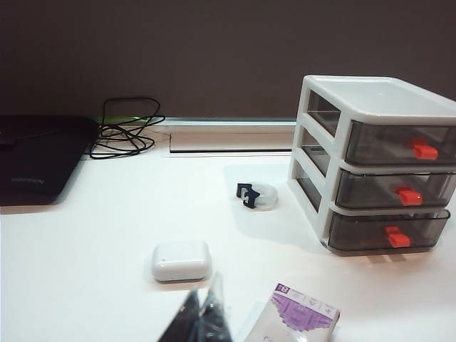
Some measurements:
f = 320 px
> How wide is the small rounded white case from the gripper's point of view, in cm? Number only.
3.8
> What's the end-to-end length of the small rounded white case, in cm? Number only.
5.6
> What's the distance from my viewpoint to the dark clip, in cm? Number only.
42.3
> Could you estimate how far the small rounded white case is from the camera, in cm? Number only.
30.2
